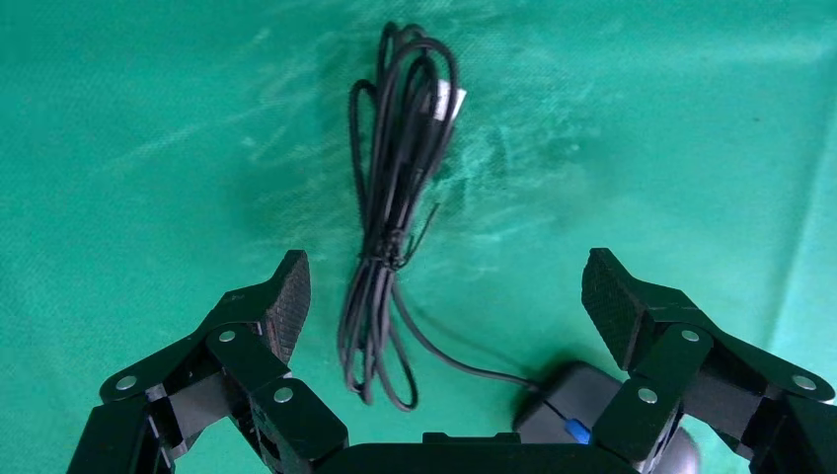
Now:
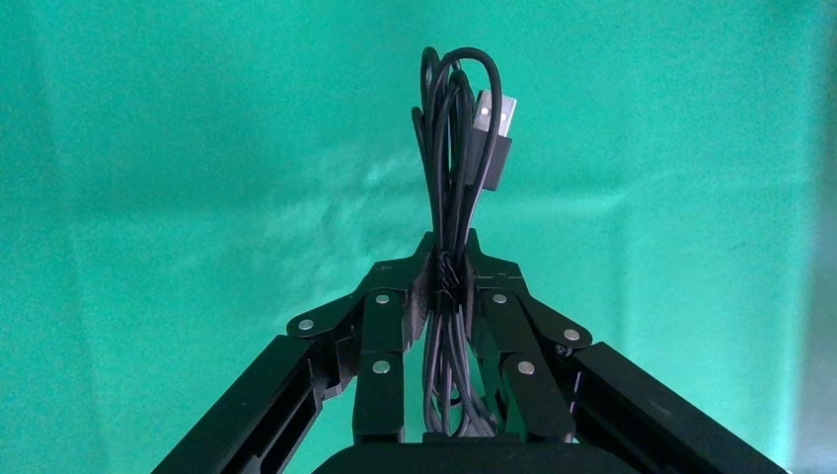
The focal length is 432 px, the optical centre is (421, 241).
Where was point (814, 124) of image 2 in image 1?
out of view
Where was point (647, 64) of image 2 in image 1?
out of view
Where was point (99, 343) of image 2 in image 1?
[13, 252]
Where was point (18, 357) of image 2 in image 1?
out of view
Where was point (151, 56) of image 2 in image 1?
out of view
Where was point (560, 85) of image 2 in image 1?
out of view
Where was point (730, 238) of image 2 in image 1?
out of view
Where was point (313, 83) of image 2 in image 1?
out of view
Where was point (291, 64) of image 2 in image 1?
out of view
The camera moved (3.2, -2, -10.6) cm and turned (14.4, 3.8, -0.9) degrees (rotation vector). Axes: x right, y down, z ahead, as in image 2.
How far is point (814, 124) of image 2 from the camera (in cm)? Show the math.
In image 1: out of view, so can't triangulate
Depth ≈ 27.8 cm
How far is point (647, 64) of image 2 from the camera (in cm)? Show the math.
In image 1: out of view, so can't triangulate
Depth ≈ 26.0 cm
